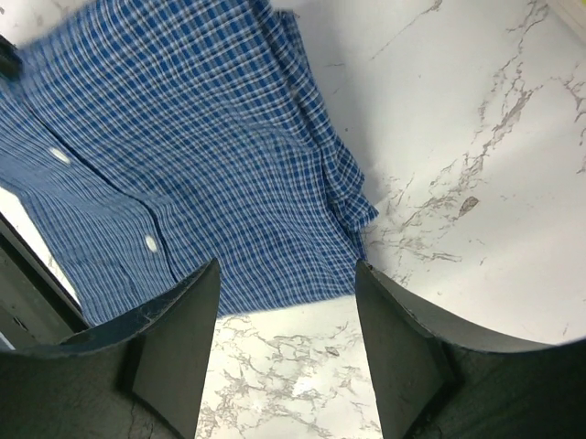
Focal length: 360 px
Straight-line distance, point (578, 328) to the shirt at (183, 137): 11.3 inches.
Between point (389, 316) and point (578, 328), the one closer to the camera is point (389, 316).
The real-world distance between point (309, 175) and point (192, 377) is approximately 5.7 inches.
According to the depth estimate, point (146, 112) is 8.3 inches from the camera.
